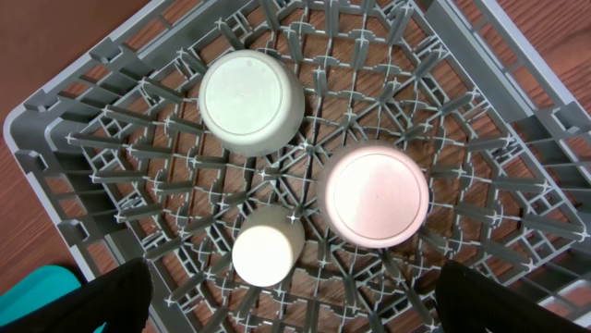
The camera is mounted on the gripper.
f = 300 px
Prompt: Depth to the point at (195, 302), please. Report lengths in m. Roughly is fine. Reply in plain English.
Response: The point at (195, 302) sits 0.39 metres from the camera.

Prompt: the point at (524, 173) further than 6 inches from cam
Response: yep

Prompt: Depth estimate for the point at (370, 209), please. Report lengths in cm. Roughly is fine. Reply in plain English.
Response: The camera is separated from the point at (370, 209) by 29 centimetres.

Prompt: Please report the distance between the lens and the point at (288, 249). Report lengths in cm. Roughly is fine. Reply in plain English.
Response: The estimated depth of the point at (288, 249) from the camera is 28 centimetres.

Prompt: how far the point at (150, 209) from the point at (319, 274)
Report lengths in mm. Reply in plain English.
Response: The vector from the point at (150, 209) to the point at (319, 274) has a length of 225 millimetres.

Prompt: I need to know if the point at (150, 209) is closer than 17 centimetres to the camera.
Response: nope

